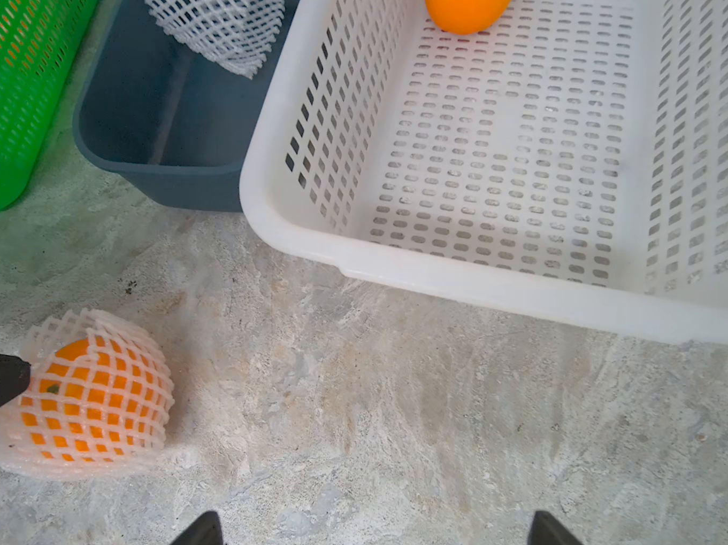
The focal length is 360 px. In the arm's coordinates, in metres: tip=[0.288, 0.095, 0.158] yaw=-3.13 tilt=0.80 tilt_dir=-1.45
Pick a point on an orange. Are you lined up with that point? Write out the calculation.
Orange: pixel (466, 7)
Spot straight below the gripper: (398, 483)
Error right in the image ~ 0.061 m
Error up in the image ~ 0.327 m
Image right, in the arm's axes = (cos(yaw), sin(yaw)) = (cos(-3.13), sin(-3.13)) = (-1.000, -0.012)
Image up, in the arm's axes = (-sin(yaw), cos(yaw)) = (0.012, -1.000)
Move = error right * image right + error up * image up = 0.061 * (-1.000, -0.012) + 0.327 * (0.012, -1.000) = (-0.057, -0.328) m
Goal = tip + move = (0.288, 0.095) + (-0.057, -0.328) = (0.231, -0.233) m
Distance to move = sqrt((-0.057)**2 + (-0.328)**2) = 0.333 m
Lined up (within 0.02 m)? 0.333 >= 0.02, so no
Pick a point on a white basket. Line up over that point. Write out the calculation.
White basket: pixel (630, 143)
Spot straight below the gripper: (398, 483)
Error right in the image ~ 0.177 m
Error up in the image ~ 0.222 m
Image right, in the arm's axes = (cos(yaw), sin(yaw)) = (cos(-3.13), sin(-3.13)) = (-1.000, -0.012)
Image up, in the arm's axes = (-sin(yaw), cos(yaw)) = (0.012, -1.000)
Move = error right * image right + error up * image up = 0.177 * (-1.000, -0.012) + 0.222 * (0.012, -1.000) = (-0.174, -0.224) m
Goal = tip + move = (0.288, 0.095) + (-0.174, -0.224) = (0.114, -0.129) m
Distance to move = sqrt((-0.174)**2 + (-0.224)**2) = 0.284 m
Lined up already (within 0.02 m)? 0.284 >= 0.02, so no
